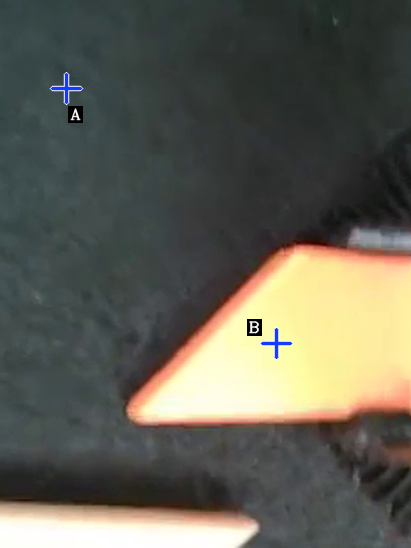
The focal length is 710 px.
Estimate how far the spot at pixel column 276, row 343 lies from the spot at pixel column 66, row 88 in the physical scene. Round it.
5cm
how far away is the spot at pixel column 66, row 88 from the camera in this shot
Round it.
10cm
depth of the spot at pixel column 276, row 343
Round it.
11cm
